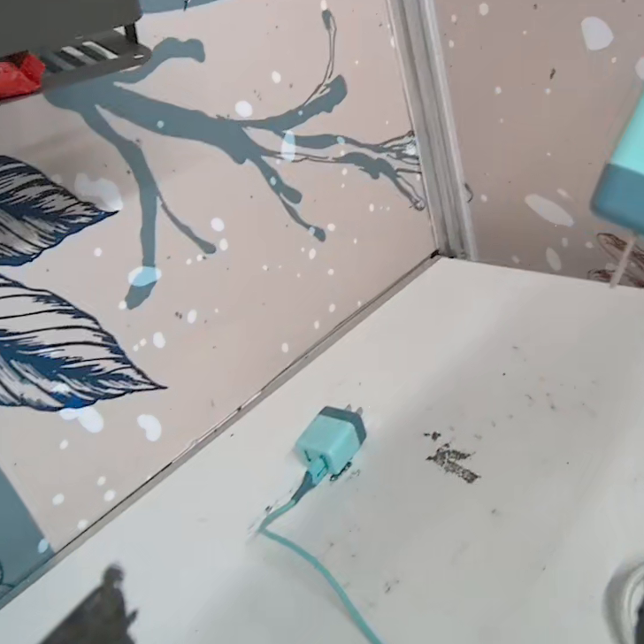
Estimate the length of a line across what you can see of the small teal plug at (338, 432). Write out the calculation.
Physical size: about 5.9 cm
Opposite edges: (308, 471), (356, 411)
Apparent size = sqrt((356 - 308)^2 + (471 - 411)^2) = 77 px
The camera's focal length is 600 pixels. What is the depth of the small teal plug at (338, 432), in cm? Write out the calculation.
Depth = focal length * physical size / apparent size = 600 * 5.9 / 77 = 46.0 cm
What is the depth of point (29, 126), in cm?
47.2
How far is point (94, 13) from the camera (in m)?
0.34
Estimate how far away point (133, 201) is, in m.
0.54
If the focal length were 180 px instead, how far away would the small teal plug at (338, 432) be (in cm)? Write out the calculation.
Depth = focal length * physical size / apparent size = 180 * 5.9 / 77 = 13.8 cm
